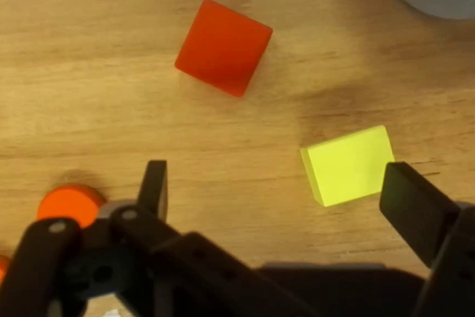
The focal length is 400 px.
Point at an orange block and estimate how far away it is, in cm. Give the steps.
Position in the image: (227, 38)
Opposite edges: (188, 32), (257, 64)
Apparent span = √((257 - 188)² + (64 - 32)²) = 76 px
Actual span ≈ 3.2 cm
Depth = focal length × actual span / apparent span = 400 × 3.2 / 76 = 16.8 cm
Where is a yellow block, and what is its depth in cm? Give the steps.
Position in the image: (344, 161)
Opposite edges: (342, 137), (360, 196)
Apparent span = √((360 - 342)² + (196 - 137)²) = 62 px
Actual span ≈ 2.8 cm
Depth = focal length × actual span / apparent span = 400 × 2.8 / 62 = 18.1 cm
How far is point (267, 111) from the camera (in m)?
0.203
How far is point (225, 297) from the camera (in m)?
0.078
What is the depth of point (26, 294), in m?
0.084
